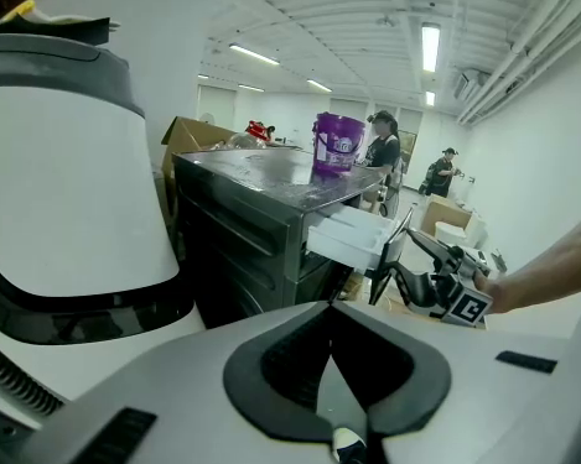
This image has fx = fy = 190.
Between the point at (213,133) and the point at (414,78), the one lying at greater depth is the point at (414,78).
Measured from the camera, the point at (444,227) is 2.0 m away.
Checking the point at (487,151) against the point at (388,72), the farther from the camera turns out to be the point at (388,72).
Taking depth into account, the point at (213,133) and the point at (488,155) are 4.0 m apart.
From where the picture was taken, the point at (493,165) is about 1.7 m away.
Looking through the camera, the point at (488,155) is about 1.9 m away.
The real-world distance between the point at (388,72) and the point at (487,151) is approximately 2.6 m.
The segment joining the point at (414,78) and the point at (444,227) has a length of 3.0 m.
